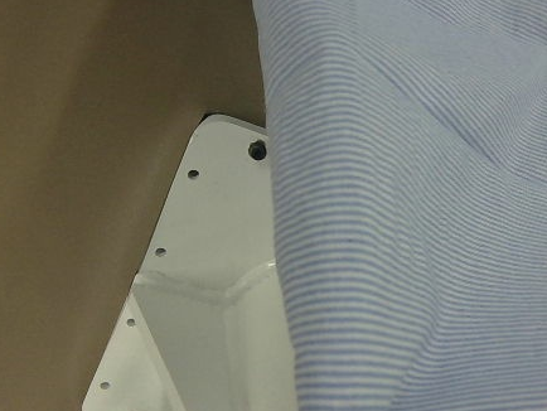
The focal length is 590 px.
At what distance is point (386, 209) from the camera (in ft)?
0.65

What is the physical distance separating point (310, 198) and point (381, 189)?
1.00 inches

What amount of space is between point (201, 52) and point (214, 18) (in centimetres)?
2.3

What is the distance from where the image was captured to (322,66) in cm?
21.3

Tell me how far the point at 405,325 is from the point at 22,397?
0.39 m

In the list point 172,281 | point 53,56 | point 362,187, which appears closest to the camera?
point 362,187

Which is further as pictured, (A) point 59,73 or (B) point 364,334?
(A) point 59,73

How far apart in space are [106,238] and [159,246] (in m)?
0.04

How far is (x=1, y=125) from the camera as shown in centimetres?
36.2

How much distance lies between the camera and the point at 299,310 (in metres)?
0.18

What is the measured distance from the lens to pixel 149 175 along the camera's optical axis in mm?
398

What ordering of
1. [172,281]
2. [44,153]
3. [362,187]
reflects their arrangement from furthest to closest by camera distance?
1. [172,281]
2. [44,153]
3. [362,187]

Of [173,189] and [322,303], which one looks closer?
[322,303]

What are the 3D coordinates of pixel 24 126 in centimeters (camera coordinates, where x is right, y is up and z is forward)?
(-15.4, 4.9, 36.6)

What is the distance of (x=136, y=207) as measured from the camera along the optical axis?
40.7 centimetres

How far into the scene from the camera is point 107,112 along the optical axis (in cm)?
37.2

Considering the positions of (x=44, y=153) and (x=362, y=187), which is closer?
(x=362, y=187)

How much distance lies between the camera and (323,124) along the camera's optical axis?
204 mm

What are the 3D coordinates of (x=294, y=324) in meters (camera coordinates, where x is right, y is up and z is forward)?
(0.006, -0.037, 0.182)

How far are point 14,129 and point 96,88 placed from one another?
0.185 feet

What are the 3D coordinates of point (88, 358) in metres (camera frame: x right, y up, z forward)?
(-0.142, -0.118, 0.462)

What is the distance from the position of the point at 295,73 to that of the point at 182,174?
0.20 metres

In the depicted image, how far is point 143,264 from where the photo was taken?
1.400 feet
